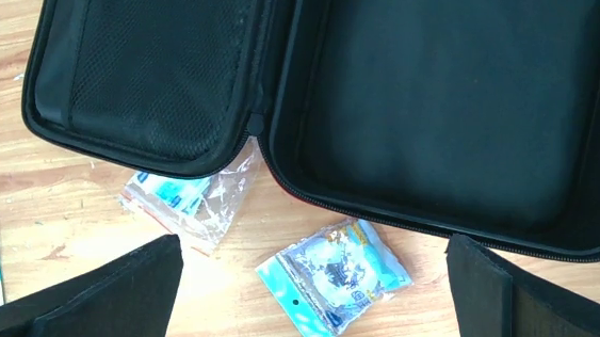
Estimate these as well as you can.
The arm nudges the kit directly toward the packet at x=337, y=271. In which image direction does the kit move, right or left? -> Left
Reading the image line by line, starting at the top like a page of text, which of the kit or the packet at x=337, y=271 comes later? -> The packet
If you convert top-origin pixel y to y-up coordinates using y' = height - y, which has the smaller y', the packet at x=337, y=271 or the kit? -> The packet
When adding a border on one side to centre the kit, which side gets the border, left or right? -> Right
